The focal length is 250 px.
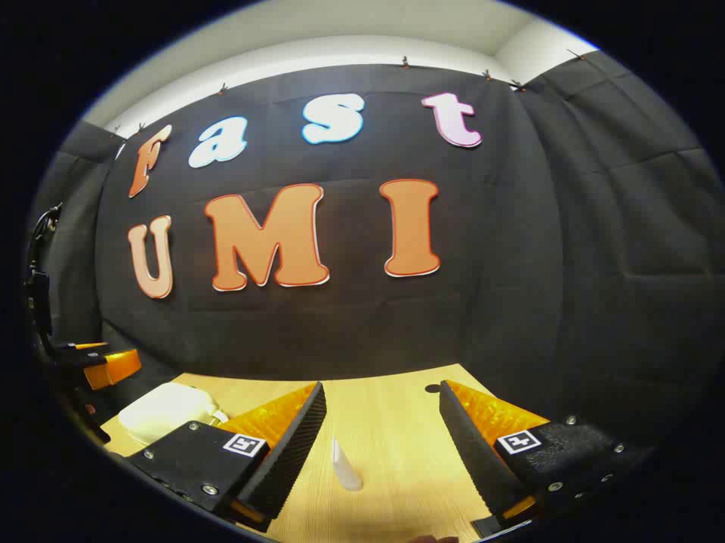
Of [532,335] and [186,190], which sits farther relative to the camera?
[532,335]

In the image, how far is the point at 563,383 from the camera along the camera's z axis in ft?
1.807

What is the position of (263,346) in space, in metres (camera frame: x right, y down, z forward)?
(-0.322, 0.272, 0.706)

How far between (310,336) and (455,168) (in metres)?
0.745

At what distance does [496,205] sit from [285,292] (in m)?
0.740

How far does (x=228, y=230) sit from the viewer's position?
62.1 centimetres

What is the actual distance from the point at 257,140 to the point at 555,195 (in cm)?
97.6

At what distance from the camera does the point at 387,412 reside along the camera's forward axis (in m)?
0.516

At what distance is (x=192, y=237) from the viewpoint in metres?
0.613

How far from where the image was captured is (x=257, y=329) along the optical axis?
2.272ft

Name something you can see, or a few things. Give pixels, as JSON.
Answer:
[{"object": "small white tube", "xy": [345, 467]}]

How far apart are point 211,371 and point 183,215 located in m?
0.627

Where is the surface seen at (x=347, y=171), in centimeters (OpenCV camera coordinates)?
(-4.7, -31.9, 62.9)

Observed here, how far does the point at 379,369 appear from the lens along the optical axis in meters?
0.757

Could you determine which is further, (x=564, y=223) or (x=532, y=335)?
(x=532, y=335)

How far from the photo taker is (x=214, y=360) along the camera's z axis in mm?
694

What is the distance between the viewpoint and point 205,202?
1.966 feet
